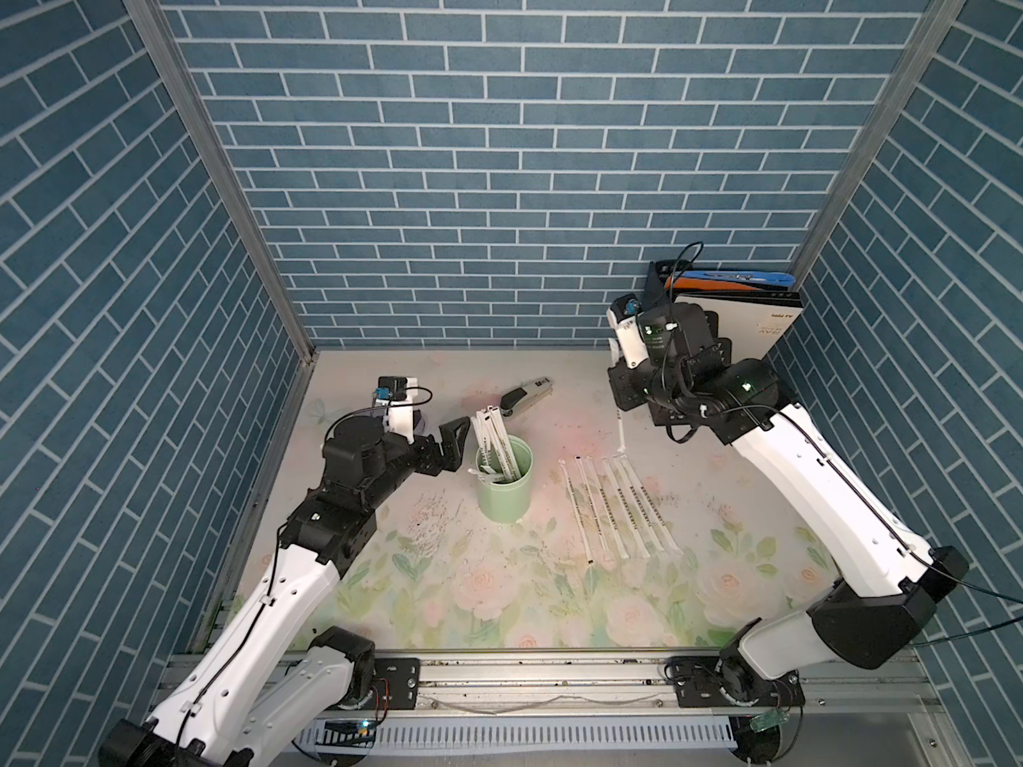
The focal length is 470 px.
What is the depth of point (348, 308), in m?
1.176
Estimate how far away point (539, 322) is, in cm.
121.6
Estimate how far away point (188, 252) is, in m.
0.823
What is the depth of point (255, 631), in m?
0.443
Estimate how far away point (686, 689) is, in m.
0.746
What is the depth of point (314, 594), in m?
0.491
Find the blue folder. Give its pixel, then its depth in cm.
(756, 278), 96.9 cm
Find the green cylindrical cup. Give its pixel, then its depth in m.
(507, 501), 0.874 m
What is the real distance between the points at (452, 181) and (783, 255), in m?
0.753
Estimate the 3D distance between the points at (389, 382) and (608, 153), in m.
0.616
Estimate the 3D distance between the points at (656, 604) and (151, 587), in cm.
82.9
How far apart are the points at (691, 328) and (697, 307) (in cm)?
2.6
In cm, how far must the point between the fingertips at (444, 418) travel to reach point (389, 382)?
14.6
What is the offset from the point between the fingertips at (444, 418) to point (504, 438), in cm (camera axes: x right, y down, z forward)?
9.1, 4.3, 12.8
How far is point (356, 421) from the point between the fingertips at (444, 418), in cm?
19.4
